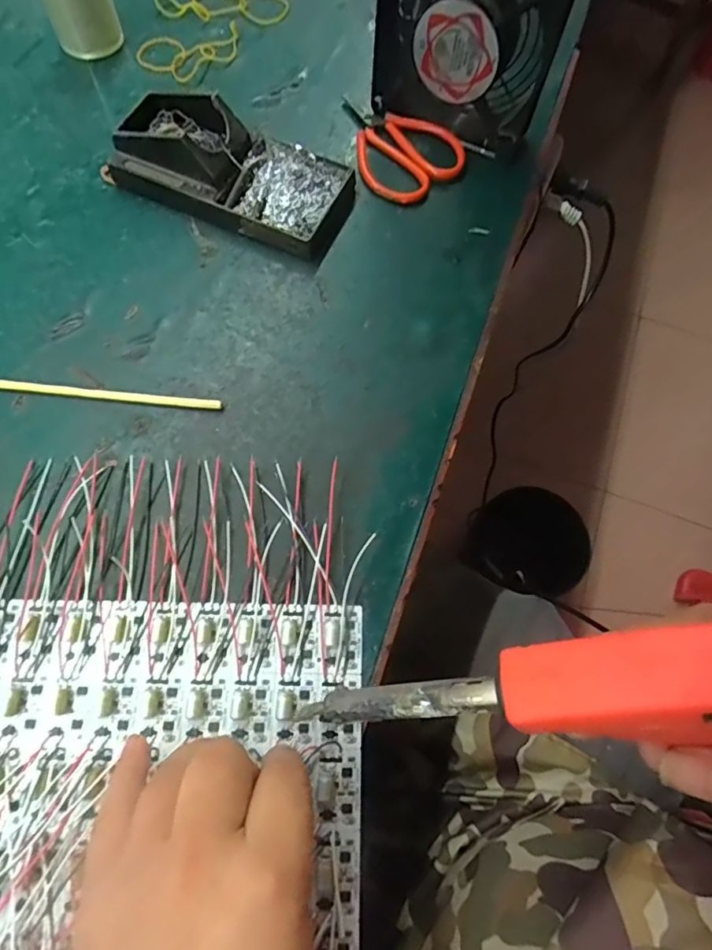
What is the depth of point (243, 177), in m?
0.34
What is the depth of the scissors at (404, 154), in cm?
39.2
